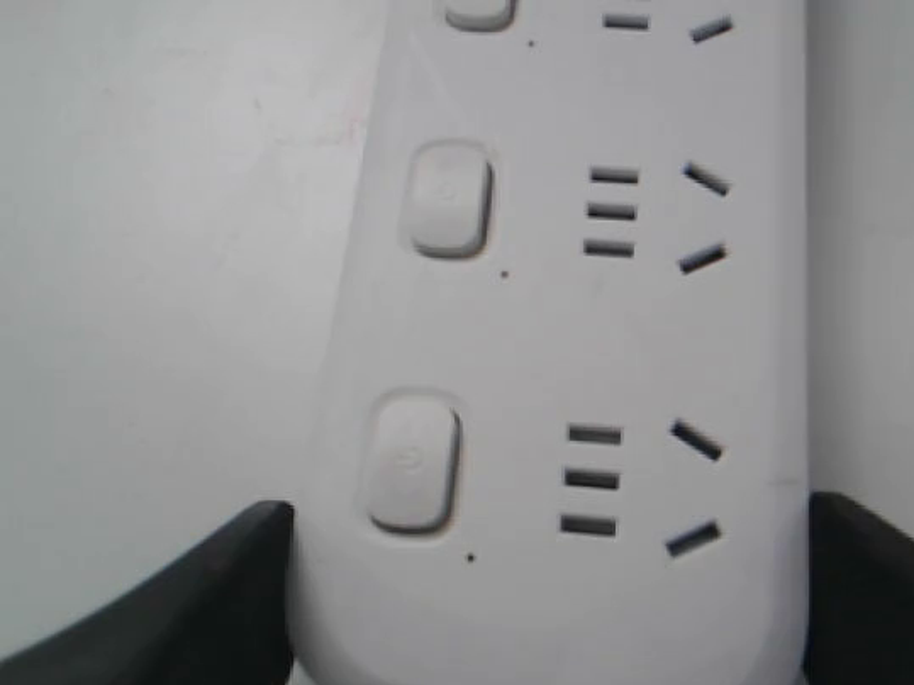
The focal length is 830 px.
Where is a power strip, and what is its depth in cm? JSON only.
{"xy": [551, 517], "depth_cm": 10.2}
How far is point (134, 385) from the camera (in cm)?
14.7
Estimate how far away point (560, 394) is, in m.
0.107
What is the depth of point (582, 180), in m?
0.117
